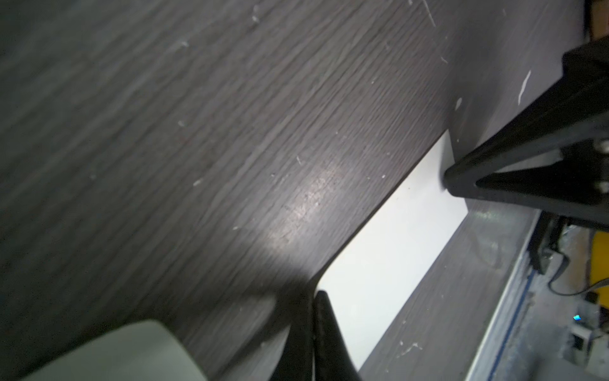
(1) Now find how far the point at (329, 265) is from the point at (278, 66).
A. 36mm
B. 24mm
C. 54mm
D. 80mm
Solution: D. 80mm
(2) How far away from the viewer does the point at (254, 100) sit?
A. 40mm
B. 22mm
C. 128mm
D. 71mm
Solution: D. 71mm
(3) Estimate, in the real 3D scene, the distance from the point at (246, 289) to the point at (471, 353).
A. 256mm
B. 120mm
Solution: A. 256mm
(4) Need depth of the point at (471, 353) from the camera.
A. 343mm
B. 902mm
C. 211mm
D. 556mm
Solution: C. 211mm
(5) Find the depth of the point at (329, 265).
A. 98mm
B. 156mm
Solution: A. 98mm
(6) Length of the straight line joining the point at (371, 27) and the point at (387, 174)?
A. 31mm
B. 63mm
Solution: B. 63mm
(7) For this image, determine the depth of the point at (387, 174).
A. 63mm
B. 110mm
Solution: B. 110mm
